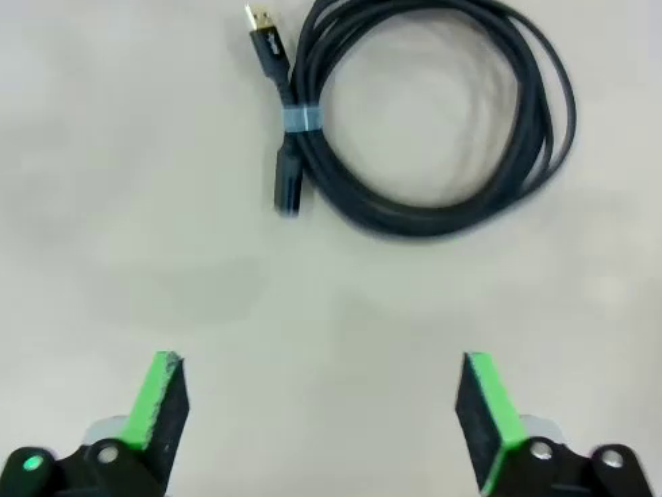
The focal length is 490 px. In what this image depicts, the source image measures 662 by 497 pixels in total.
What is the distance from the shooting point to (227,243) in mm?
253

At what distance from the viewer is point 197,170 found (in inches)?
9.48

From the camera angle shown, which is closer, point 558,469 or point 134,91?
point 558,469

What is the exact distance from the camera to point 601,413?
28.5 cm

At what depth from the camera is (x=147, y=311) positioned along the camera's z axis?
0.268 metres

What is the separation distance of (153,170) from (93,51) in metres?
0.073

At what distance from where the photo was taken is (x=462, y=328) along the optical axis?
0.265 metres

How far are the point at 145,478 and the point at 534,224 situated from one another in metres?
0.224

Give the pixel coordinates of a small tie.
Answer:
(299, 118)

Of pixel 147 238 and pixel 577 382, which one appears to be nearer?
pixel 147 238

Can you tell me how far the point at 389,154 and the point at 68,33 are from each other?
0.184 metres

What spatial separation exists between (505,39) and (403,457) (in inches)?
9.99

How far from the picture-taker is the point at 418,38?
0.216 m

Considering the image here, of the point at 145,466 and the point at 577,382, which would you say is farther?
the point at 577,382

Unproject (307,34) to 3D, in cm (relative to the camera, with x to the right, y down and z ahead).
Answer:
(-1.0, -9.7, 20.5)

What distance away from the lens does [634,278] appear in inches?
9.97

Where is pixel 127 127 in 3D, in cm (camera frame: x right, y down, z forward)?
(-10.6, -6.3, 23.4)

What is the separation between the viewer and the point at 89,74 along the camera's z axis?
0.737ft
